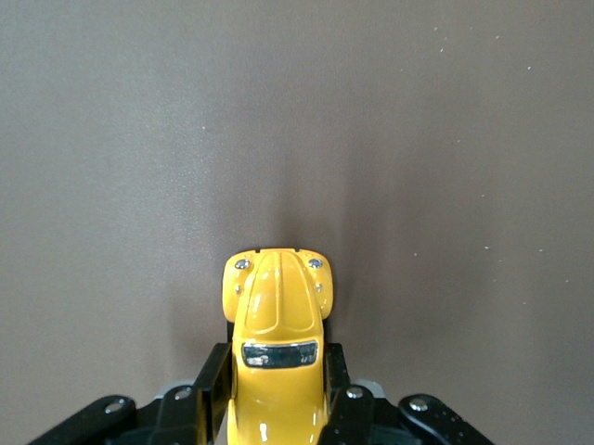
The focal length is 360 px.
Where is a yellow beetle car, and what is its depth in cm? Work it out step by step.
Position in the image: (277, 289)
Endpoints: (232, 346), (323, 346)
Span in the image = 323 - 232 = 91 px
Actual span ≈ 3.5 cm
Depth = focal length · actual span / span in the image = 360 · 3.5 / 91 = 13.8 cm
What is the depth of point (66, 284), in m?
0.16
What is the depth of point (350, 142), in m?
0.16
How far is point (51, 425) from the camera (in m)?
0.16
